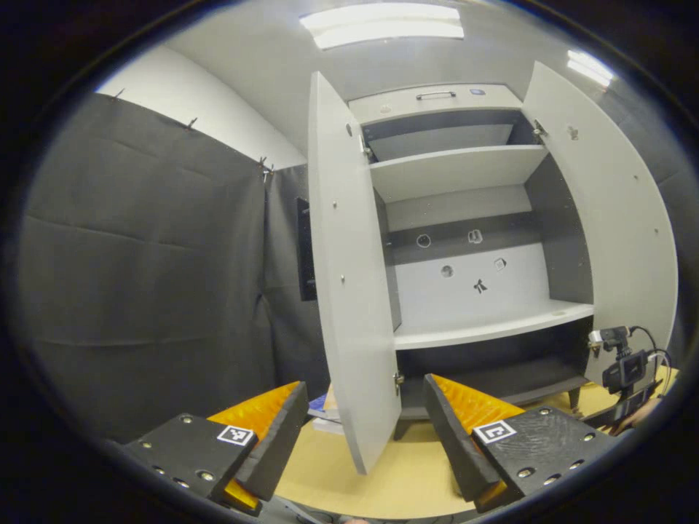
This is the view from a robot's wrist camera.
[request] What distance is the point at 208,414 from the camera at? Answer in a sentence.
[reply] From the viewpoint of this photo, the point at 208,414 is 54.9 cm away.
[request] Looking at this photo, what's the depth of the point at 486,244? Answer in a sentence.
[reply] Along the camera's viewing axis, the point at 486,244 is 66.3 cm out.
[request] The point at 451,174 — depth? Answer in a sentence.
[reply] From the lens, the point at 451,174 is about 57.1 cm away.
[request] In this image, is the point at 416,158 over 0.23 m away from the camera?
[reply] Yep.
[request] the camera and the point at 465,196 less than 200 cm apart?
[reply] Yep.
